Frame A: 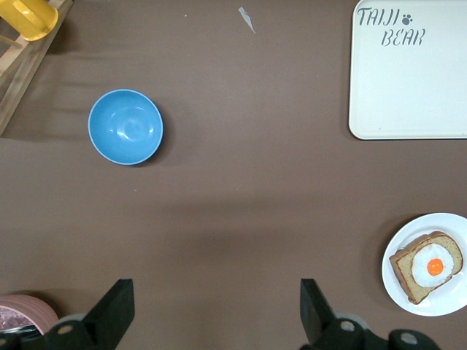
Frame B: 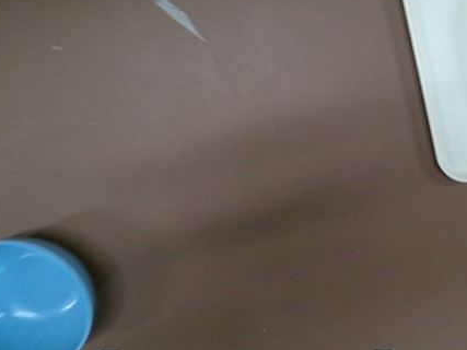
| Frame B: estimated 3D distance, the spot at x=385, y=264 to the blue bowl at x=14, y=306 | 37.9 cm |
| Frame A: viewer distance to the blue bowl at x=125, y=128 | 54.1 cm |
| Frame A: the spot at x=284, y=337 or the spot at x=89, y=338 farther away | the spot at x=284, y=337 |
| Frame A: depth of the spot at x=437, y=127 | 55.9 cm |
